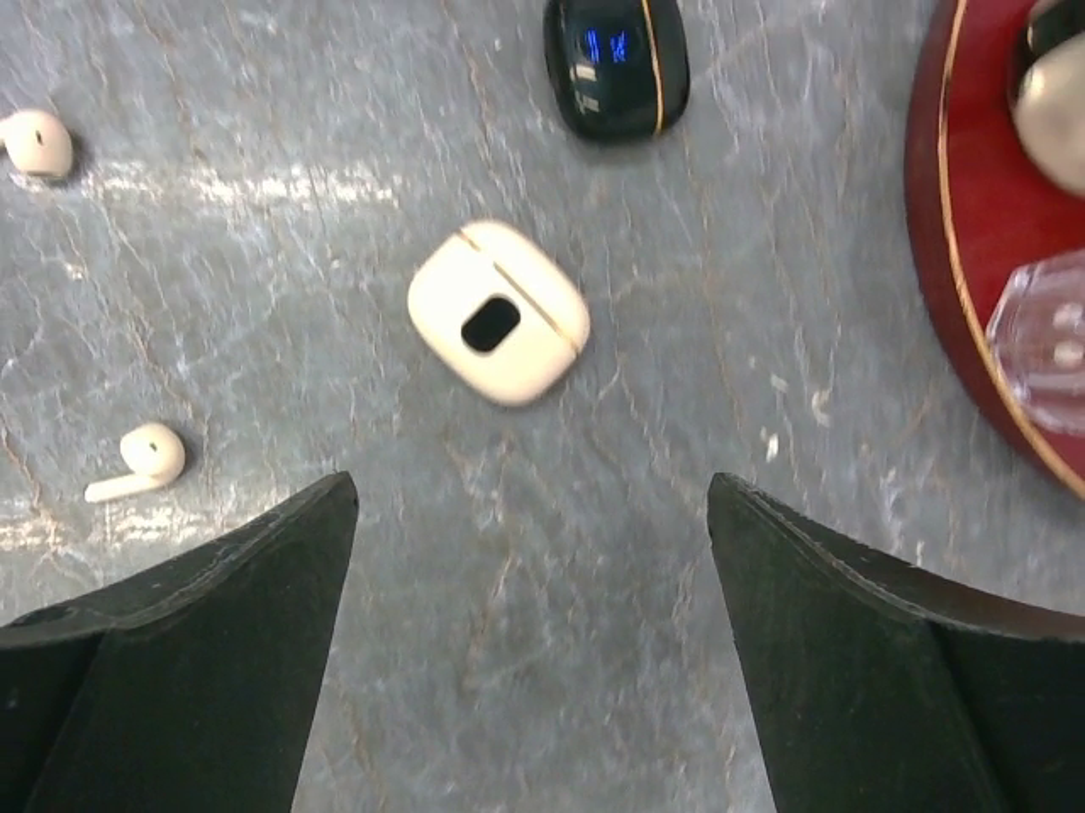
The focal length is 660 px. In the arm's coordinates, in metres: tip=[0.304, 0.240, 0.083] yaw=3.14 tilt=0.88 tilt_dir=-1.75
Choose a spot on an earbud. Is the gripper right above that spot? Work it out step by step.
Earbud: pixel (153, 449)
Spot straight below the gripper: (486, 468)
Offset right in the image ≈ -0.099 m
Offset up in the image ≈ 0.009 m
Image right, in the arm's axes = (cos(yaw), sin(yaw)) = (cos(3.14), sin(3.14)) = (-1.000, 0.002)
Image up, in the arm's axes = (-sin(yaw), cos(yaw)) = (-0.002, -1.000)
Move = offset right × image right + offset up × image up = -0.099 × (-1.000, 0.002) + 0.009 × (-0.002, -1.000) = (0.099, -0.009) m
Target = tip + move = (0.304, 0.240) + (0.099, -0.009) = (0.403, 0.231) m
Distance to move = √(0.099² + (-0.009)²) = 0.099 m
Lined up (within 0.02 m)? 0.099 ≥ 0.02, so no
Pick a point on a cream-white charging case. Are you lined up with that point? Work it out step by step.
Cream-white charging case: pixel (495, 309)
Spot straight below the gripper: (486, 468)
Offset right in the image ≈ 0.000 m
Offset up in the image ≈ 0.049 m
Image right, in the arm's axes = (cos(yaw), sin(yaw)) = (cos(3.14), sin(3.14)) = (-1.000, 0.002)
Image up, in the arm's axes = (-sin(yaw), cos(yaw)) = (-0.002, -1.000)
Move = offset right × image right + offset up × image up = 0.000 × (-1.000, 0.002) + 0.049 × (-0.002, -1.000) = (0.000, -0.049) m
Target = tip + move = (0.304, 0.240) + (0.000, -0.049) = (0.304, 0.191) m
Distance to move = √(0.000² + (-0.049)²) = 0.049 m
Lined up (within 0.02 m)? 0.049 ≥ 0.02, so no
